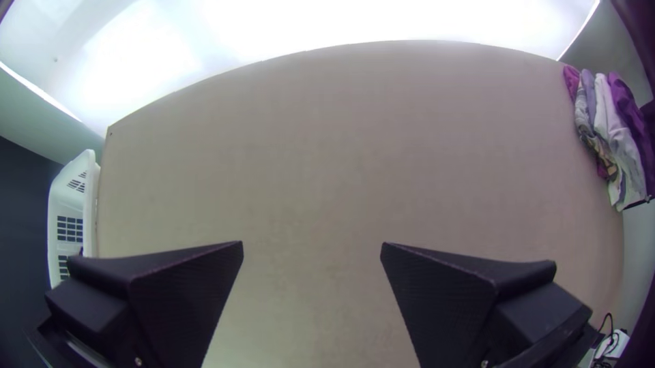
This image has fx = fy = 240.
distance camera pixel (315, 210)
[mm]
It's about 262 mm away.
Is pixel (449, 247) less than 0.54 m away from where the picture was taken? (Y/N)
Y
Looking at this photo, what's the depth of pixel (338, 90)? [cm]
The camera is 29.5 cm from pixel (338, 90).
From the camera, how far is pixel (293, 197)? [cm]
Somewhere near 26.9 cm.
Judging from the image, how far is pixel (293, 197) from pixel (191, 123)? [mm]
My estimate is 202 mm.
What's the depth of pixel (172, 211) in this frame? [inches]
About 11.3 in from the camera.
